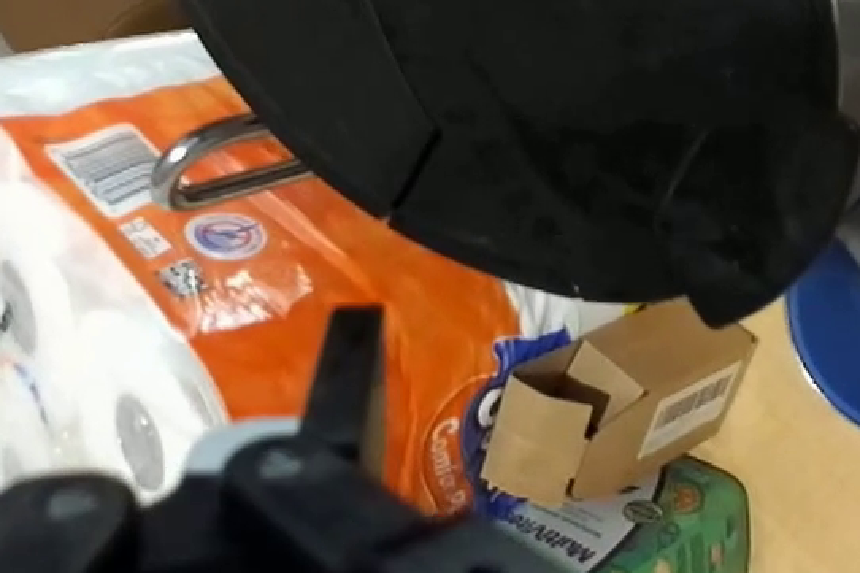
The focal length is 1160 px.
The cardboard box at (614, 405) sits 54.1 centimetres from the camera.
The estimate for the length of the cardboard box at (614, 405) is 15.1 centimetres.
